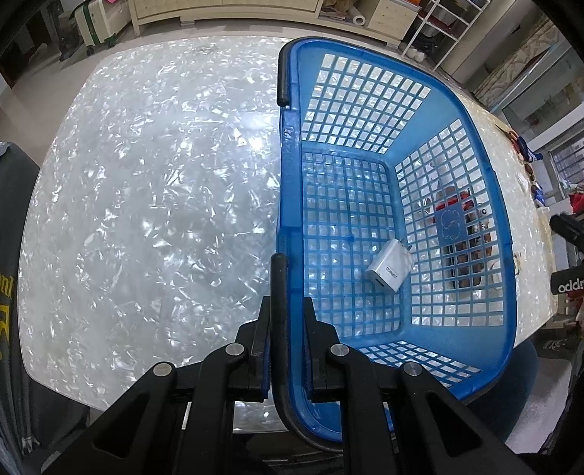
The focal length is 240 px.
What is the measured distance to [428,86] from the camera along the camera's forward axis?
170 mm

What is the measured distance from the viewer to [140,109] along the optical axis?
9.89 inches

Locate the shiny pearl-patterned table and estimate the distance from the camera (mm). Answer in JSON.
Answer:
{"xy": [160, 199], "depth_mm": 228}

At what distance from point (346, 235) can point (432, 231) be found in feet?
0.315

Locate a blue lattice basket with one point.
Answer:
[500,226]

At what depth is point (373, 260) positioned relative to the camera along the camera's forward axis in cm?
24.3

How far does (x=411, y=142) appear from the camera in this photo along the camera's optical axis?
9.29 inches

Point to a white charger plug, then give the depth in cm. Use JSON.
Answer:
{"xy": [390, 272], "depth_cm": 22.9}

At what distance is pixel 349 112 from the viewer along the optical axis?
0.214 metres

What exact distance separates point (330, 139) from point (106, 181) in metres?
0.277

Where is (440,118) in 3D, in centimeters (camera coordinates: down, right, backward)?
(-12.5, 15.4, -18.8)

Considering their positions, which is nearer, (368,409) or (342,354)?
(368,409)

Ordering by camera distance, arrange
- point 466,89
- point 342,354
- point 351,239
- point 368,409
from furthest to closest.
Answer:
point 466,89
point 351,239
point 342,354
point 368,409

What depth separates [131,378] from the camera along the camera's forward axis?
17.4cm

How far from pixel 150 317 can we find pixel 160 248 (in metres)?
0.072

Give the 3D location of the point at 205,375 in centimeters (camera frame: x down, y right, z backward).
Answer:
(4.3, -2.7, -6.2)

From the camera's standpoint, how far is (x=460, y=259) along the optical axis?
0.180m

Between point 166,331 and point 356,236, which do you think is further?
point 356,236

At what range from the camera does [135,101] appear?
9.98 inches

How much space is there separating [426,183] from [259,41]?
0.385m
